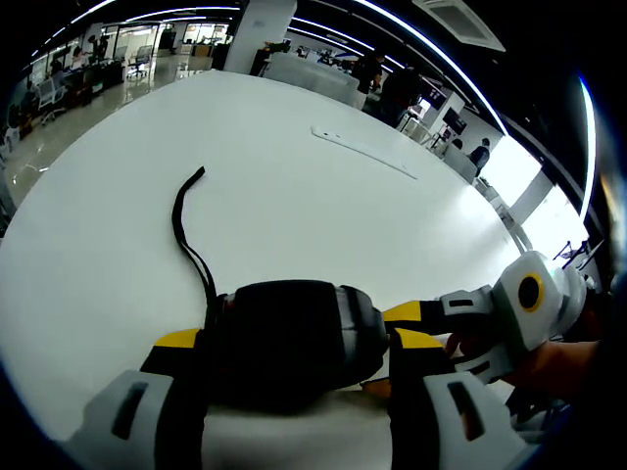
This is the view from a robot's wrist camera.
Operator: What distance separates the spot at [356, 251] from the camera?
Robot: Its depth is about 217 millimetres.
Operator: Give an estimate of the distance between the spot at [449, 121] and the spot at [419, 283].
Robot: It comes to 4212 millimetres.
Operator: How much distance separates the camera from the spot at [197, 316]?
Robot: Roughly 122 millimetres.
